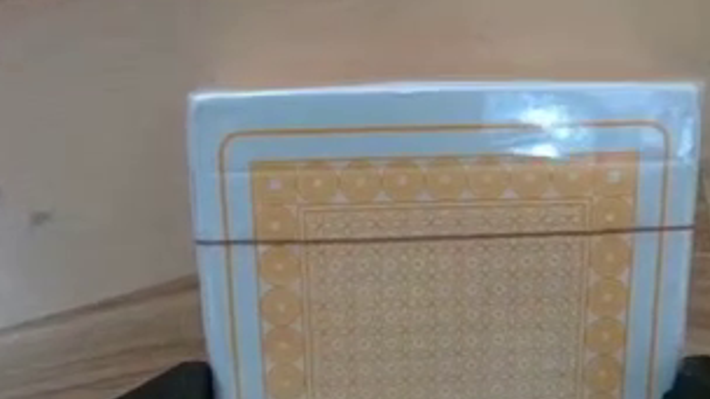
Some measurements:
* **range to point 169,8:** 4.4 inches
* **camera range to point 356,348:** 4.1 inches
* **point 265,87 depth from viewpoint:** 4.5 inches
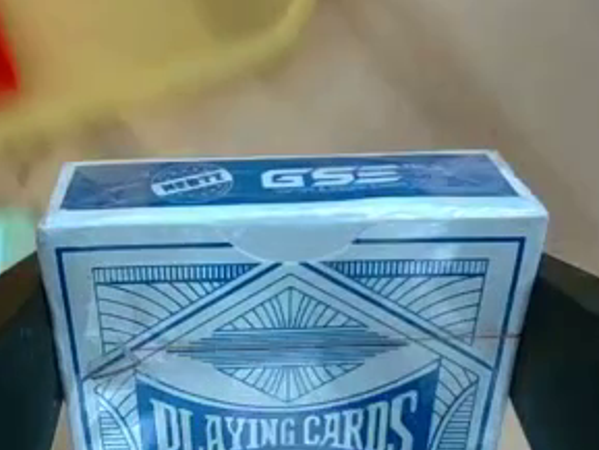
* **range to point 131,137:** 9.4 inches
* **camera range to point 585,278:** 3.8 inches
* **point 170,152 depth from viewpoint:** 9.4 inches
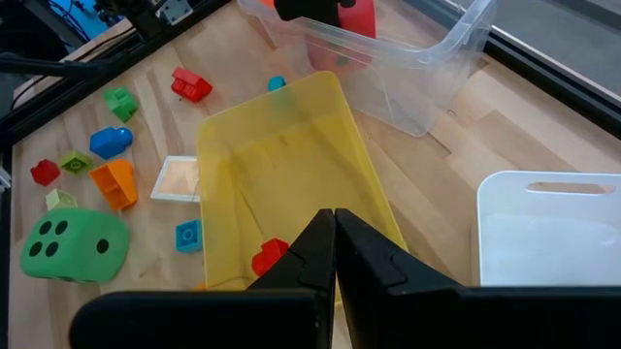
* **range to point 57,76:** 22.8 inches
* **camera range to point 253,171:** 16.9 inches
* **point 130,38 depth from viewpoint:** 25.6 inches
